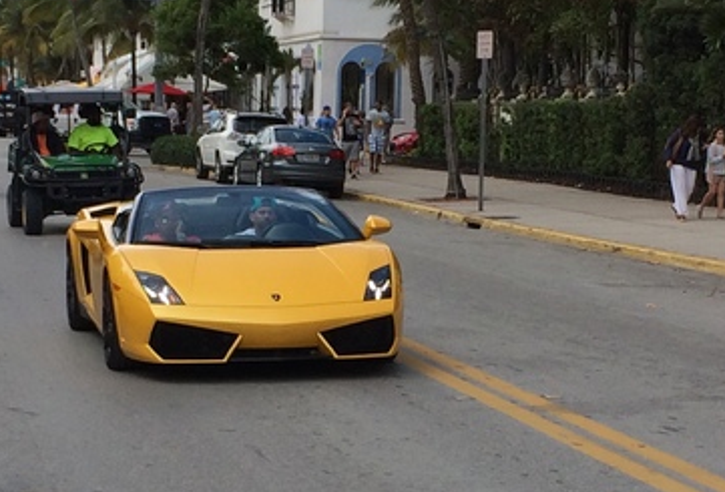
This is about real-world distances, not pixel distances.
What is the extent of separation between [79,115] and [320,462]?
1827 cm

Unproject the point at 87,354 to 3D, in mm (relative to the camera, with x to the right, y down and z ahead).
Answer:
(-1953, 770, 13265)

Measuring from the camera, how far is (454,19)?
53.3m

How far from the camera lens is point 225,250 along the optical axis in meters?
12.2

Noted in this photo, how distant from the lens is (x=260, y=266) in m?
11.9

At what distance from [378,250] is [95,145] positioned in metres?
13.7

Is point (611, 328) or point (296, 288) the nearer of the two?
point (296, 288)

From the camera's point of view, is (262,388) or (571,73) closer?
(262,388)

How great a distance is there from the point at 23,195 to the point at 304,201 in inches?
517

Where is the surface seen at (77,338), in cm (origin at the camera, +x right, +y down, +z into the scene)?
(-217, 70, 1421)

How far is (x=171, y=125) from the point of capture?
64.7 meters

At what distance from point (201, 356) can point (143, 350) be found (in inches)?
15.8

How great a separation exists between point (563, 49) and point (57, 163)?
108ft

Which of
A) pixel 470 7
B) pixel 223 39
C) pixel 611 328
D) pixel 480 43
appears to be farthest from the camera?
pixel 223 39

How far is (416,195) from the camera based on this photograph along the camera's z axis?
36485 mm

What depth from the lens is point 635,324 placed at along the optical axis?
51.8ft

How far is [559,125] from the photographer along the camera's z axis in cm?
3961

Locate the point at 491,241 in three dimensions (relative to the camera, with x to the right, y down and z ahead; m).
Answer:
(1.82, -0.06, 26.35)

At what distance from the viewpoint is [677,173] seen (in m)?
29.0

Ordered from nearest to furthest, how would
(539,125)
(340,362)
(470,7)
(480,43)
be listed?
1. (340,362)
2. (480,43)
3. (539,125)
4. (470,7)

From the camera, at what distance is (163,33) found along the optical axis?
66.8m

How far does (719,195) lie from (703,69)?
125 inches

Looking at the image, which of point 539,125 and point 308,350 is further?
point 539,125
